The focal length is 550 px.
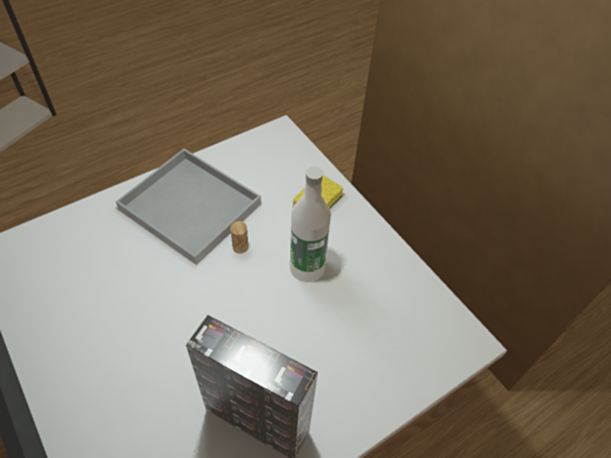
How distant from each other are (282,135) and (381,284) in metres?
0.503

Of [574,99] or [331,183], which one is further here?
[331,183]

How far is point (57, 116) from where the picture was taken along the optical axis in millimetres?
2336

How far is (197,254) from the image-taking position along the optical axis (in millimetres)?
1162

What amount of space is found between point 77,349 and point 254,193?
1.639ft

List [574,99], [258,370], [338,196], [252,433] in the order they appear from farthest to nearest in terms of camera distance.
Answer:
[338,196]
[574,99]
[252,433]
[258,370]

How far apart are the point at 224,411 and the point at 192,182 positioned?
58.9cm

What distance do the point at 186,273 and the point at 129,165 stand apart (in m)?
1.163

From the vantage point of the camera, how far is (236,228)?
1.159m

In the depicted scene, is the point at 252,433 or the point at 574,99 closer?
the point at 252,433

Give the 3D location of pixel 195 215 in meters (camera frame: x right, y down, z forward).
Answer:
(-0.254, -0.032, 1.261)

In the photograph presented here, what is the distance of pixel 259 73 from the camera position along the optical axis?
8.419 ft

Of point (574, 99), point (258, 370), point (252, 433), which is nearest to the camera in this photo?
point (258, 370)

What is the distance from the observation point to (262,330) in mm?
1094

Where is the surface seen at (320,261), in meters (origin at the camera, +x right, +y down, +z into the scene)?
(0.030, 0.067, 1.119)

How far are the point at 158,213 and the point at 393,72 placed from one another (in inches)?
28.73

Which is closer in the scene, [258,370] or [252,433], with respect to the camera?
[258,370]

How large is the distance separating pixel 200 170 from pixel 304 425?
0.712 m

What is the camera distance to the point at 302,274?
114.5 cm

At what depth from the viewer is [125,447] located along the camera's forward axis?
950 millimetres

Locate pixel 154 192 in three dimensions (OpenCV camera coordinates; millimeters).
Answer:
(-359, -87, 1297)

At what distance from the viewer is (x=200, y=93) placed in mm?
2467

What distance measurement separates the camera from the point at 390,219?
72.17 inches
